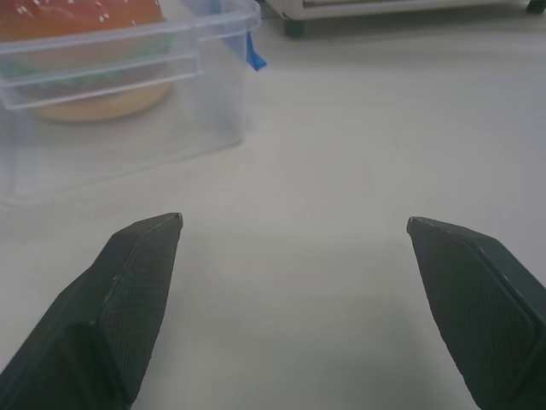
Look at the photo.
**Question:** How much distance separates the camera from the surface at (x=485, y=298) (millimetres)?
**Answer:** About 66 mm

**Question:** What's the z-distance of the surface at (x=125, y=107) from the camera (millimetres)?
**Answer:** About 166 mm

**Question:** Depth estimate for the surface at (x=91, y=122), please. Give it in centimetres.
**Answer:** About 16.9 cm

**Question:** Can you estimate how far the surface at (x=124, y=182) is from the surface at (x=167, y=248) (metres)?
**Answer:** About 0.082 m

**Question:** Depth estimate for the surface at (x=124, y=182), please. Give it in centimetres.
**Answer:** About 15.7 cm

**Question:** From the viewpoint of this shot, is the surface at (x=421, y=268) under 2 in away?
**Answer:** No

